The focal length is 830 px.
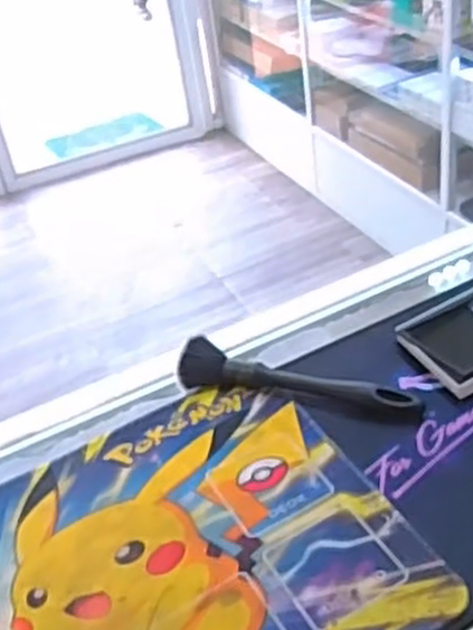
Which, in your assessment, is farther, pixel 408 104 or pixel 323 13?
pixel 323 13

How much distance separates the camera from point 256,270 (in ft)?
8.77

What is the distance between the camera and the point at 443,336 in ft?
2.43

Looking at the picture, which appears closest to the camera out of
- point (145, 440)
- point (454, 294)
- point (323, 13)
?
point (145, 440)

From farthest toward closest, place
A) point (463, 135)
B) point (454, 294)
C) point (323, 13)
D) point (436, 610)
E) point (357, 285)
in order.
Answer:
point (323, 13) → point (463, 135) → point (357, 285) → point (454, 294) → point (436, 610)

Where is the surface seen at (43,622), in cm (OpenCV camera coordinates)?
(-12.7, 20.3, 58.0)

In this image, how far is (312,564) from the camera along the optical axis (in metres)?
0.58

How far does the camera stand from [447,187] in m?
2.23

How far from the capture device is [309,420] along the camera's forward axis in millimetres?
690

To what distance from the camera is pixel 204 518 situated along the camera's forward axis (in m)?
0.62

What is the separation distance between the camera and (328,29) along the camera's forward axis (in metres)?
2.54

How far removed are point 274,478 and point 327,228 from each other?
2215 mm

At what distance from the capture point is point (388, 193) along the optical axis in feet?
8.30

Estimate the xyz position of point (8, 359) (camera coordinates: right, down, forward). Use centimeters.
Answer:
(-67.0, 12.8, 254.0)

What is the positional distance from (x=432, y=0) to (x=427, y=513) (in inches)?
65.65

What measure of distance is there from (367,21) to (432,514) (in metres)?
2.18

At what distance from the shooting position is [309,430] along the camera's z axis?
2.234 feet

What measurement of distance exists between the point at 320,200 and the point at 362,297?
212.7 cm

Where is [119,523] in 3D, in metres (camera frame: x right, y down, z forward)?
(-0.085, 0.153, 0.636)

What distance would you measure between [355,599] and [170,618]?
122 millimetres

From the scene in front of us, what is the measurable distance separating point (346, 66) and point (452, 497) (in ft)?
7.14

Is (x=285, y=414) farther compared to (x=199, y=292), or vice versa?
(x=199, y=292)

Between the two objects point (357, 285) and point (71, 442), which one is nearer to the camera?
point (71, 442)
